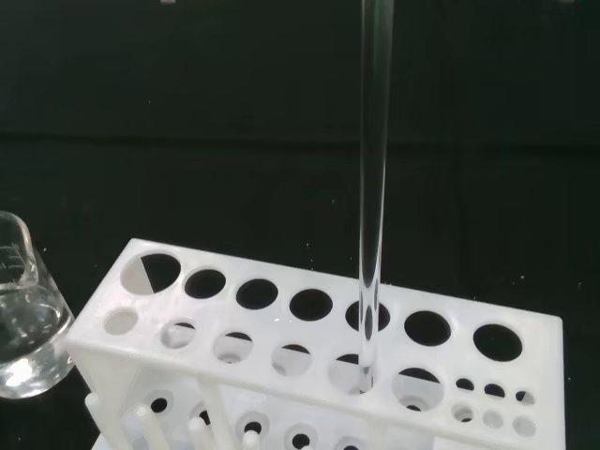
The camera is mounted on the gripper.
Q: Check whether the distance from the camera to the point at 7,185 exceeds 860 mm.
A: No
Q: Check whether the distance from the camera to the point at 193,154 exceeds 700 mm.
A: No
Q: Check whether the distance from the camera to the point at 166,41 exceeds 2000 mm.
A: No
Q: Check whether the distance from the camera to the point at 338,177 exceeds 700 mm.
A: No
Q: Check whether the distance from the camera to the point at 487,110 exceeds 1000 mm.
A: No
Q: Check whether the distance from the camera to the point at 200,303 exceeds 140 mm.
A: Yes
